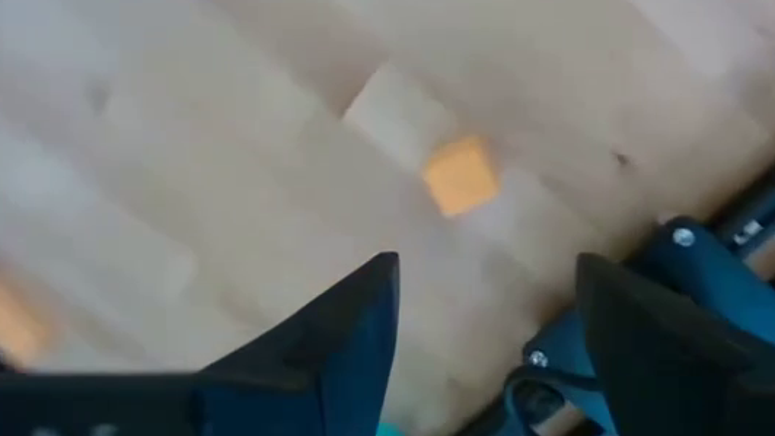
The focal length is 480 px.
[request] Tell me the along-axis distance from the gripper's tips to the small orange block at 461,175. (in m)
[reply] 0.137 metres.
